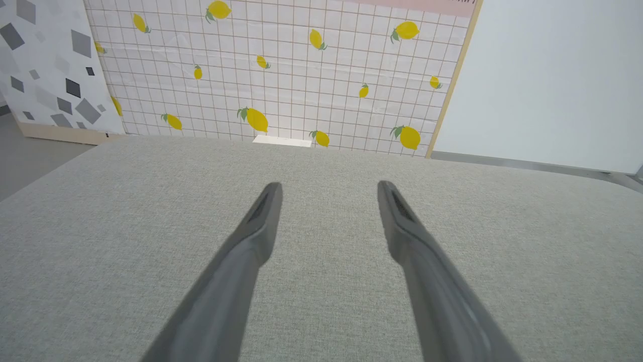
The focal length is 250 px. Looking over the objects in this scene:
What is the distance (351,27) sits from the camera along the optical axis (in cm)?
71.8

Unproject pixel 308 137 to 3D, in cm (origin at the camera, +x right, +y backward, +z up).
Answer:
(-4.1, -90.9, 12.8)

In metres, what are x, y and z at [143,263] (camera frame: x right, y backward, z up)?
(-0.156, -0.216, -0.081)

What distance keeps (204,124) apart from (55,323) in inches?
32.78

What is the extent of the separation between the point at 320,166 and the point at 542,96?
105.9cm

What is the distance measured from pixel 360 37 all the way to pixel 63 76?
1.04 meters

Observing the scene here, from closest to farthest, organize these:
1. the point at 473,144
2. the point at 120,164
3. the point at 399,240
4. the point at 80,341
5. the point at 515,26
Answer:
the point at 399,240, the point at 80,341, the point at 120,164, the point at 515,26, the point at 473,144

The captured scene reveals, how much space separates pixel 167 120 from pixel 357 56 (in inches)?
28.33

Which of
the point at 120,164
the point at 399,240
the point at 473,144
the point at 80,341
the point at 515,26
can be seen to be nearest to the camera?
the point at 399,240

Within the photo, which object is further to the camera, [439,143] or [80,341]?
[439,143]

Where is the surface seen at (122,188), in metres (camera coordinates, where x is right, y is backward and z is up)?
(-0.242, -0.300, -0.021)

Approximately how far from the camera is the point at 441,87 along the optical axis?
30.77 inches

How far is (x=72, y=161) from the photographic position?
14.37 inches

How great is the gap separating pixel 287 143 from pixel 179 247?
678 mm

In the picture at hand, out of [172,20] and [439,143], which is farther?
[439,143]

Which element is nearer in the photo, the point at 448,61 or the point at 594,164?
the point at 448,61

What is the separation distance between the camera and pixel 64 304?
182 millimetres

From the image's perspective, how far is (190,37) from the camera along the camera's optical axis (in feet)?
2.50

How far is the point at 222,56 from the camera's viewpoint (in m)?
0.79

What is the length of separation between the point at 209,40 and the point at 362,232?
0.79 meters

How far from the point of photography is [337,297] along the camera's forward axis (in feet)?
0.66

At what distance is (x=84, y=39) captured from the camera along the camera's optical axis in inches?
30.45

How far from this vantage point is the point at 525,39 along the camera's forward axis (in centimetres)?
83.7
